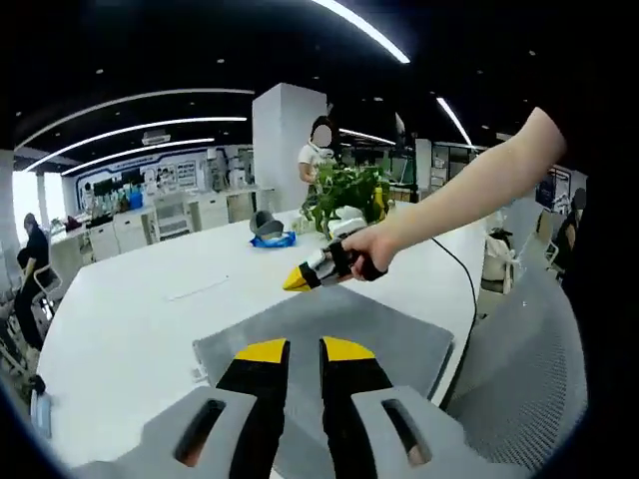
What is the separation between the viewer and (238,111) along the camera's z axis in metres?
4.186

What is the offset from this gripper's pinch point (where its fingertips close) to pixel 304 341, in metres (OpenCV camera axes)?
(-0.012, 0.126, 0.224)

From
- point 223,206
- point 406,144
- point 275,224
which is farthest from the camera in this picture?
point 223,206

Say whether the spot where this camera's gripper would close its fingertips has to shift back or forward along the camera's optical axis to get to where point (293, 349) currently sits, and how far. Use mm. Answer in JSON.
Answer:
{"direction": "forward", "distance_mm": 205}

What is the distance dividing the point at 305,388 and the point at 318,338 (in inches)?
4.33

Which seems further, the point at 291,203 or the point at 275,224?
the point at 291,203

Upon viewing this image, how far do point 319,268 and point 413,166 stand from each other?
1.976 meters

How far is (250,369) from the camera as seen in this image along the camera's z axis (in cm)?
7.4

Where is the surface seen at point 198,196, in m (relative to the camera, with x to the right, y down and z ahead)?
(-1.683, -0.691, 2.746)

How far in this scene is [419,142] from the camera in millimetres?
6034

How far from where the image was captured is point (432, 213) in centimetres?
26.2

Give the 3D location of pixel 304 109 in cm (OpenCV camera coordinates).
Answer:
(-15.0, -242.1, 328.1)

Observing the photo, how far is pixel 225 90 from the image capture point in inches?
118.11

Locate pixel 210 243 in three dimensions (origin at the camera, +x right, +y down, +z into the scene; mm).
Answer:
(-446, 4, 850)

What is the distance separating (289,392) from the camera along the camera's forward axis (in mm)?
246

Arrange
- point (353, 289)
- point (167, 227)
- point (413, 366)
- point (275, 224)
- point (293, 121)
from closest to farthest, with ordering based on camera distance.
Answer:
point (413, 366) → point (353, 289) → point (275, 224) → point (167, 227) → point (293, 121)

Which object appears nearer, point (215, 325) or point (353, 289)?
point (215, 325)

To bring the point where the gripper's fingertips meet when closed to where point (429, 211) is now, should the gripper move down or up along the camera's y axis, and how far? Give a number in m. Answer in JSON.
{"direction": "up", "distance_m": 0.096}

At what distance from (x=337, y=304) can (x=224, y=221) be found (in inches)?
104.03

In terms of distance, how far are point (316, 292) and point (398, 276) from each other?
24.1 centimetres

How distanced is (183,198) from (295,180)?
1871 mm

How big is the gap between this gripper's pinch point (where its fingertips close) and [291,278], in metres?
0.250

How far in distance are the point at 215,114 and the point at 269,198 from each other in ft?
9.526

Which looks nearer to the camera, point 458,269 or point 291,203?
point 458,269

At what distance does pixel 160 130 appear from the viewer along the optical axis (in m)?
4.436

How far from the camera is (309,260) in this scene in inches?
14.22

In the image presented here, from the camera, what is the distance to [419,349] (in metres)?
0.303
